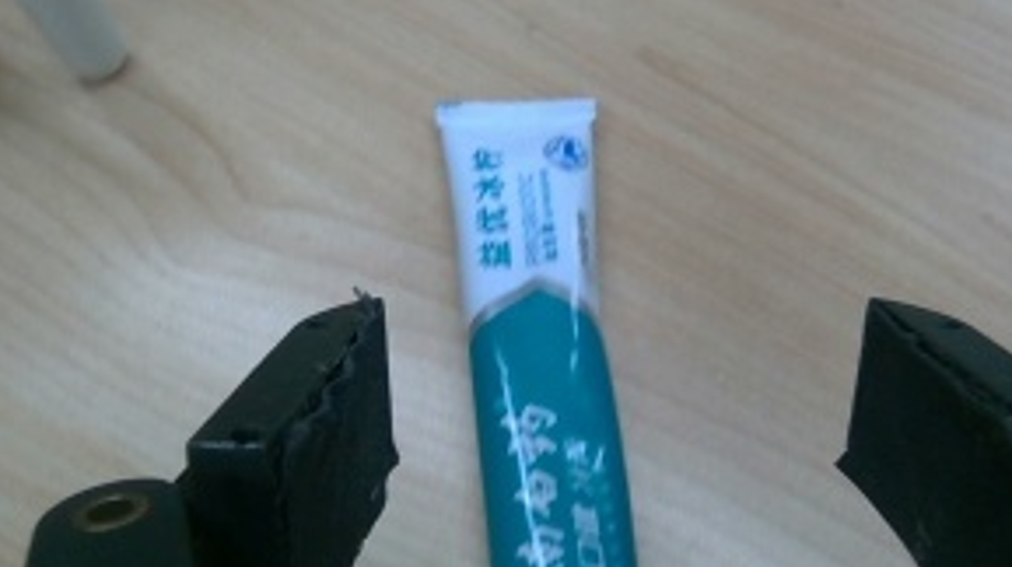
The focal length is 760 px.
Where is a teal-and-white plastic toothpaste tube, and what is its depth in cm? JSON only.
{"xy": [548, 460], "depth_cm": 16.6}
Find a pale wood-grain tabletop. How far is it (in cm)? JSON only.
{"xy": [901, 92], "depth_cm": 24.7}
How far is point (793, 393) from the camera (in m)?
0.203
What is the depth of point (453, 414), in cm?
19.2
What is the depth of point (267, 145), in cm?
21.8
